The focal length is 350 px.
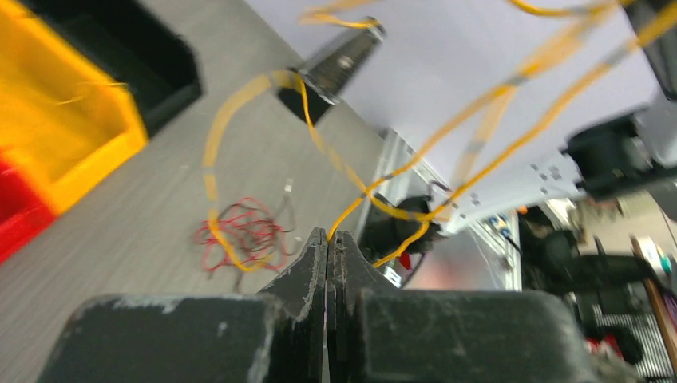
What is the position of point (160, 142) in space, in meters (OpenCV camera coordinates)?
(-0.232, -0.065, 0.448)

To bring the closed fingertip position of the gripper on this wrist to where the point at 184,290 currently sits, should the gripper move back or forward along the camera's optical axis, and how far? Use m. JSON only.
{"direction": "forward", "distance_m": 0.252}

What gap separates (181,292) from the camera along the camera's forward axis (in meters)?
0.399

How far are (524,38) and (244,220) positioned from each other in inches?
22.70

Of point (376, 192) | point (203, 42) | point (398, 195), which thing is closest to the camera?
point (203, 42)

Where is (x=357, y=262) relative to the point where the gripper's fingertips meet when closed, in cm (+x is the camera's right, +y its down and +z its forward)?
(0.9, 0.2, -4.8)

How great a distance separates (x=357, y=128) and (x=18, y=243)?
0.582m

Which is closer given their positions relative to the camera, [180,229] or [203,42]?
[180,229]

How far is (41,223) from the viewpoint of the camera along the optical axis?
0.309m

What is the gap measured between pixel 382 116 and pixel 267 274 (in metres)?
0.495

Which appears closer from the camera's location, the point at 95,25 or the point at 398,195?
the point at 95,25

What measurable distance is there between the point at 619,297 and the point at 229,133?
3067 mm

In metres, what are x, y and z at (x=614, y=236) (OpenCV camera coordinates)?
(2.242, 0.361, 2.775)

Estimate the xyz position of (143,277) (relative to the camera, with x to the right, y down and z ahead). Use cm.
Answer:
(-21.6, 9.4, 37.8)

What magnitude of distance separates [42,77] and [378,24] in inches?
17.26

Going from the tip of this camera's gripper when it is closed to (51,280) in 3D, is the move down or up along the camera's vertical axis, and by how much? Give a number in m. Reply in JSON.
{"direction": "down", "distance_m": 0.066}

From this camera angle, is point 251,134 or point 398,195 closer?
point 251,134

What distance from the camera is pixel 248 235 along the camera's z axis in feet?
1.583

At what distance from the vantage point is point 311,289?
0.083 metres

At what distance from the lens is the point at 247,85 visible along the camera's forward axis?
583mm

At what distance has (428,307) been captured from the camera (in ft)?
0.111

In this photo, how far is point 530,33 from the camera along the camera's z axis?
0.604 meters

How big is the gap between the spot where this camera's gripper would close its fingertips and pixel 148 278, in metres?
0.322

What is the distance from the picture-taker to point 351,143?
716mm

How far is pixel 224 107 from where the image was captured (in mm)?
537

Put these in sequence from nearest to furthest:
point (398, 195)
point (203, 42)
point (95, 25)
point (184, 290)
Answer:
point (184, 290), point (95, 25), point (203, 42), point (398, 195)

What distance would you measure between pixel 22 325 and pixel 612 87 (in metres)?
0.901
